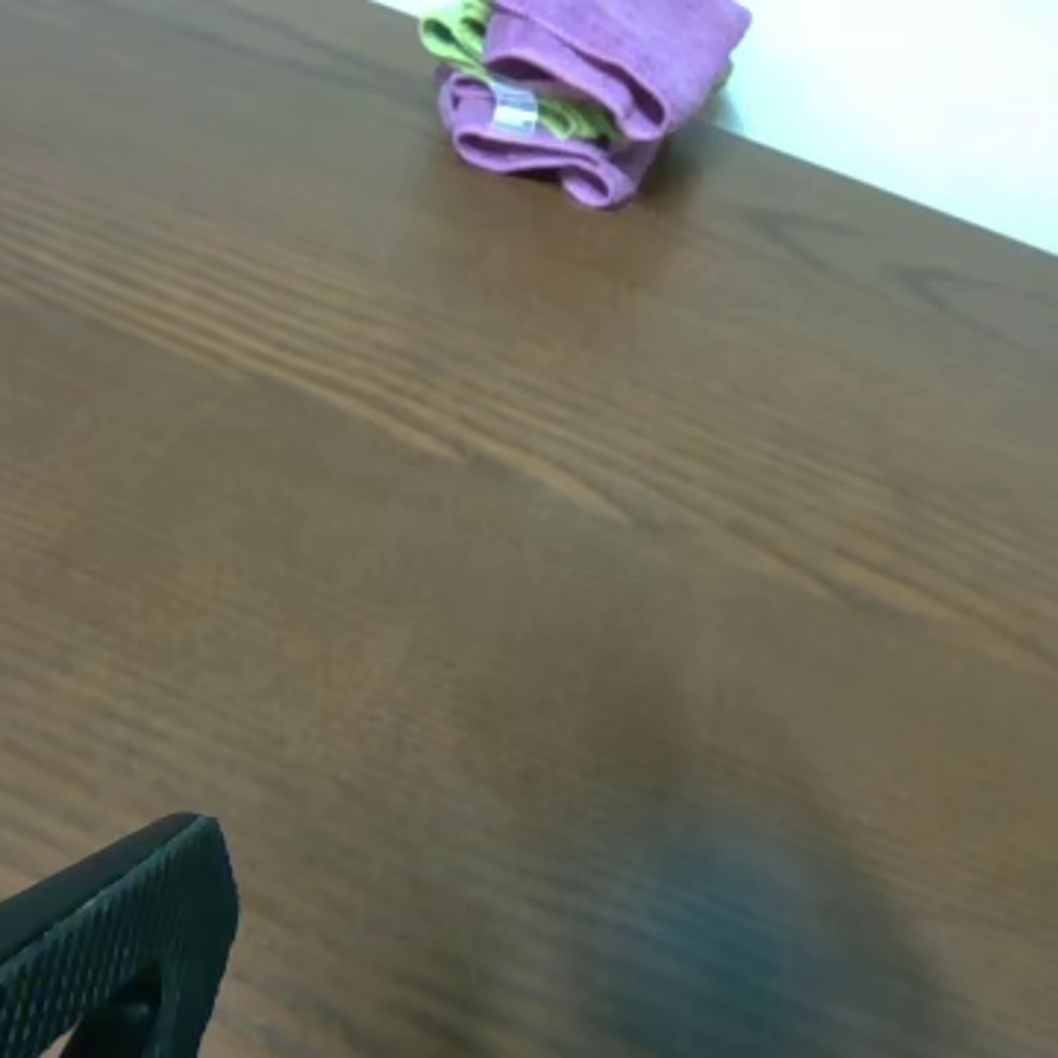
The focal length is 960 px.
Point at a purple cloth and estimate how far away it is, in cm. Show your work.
Pixel: (639, 54)
Opposite edges: (492, 70), (721, 70)
Span in pixels = 721 - 492 = 229 px
True span ≈ 10.8 cm
Distance = focal length · true span / span in pixels = 960 · 10.8 / 229 = 45.3 cm
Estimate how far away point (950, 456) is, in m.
0.404
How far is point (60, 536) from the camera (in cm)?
26.3
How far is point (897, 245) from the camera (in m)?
0.532
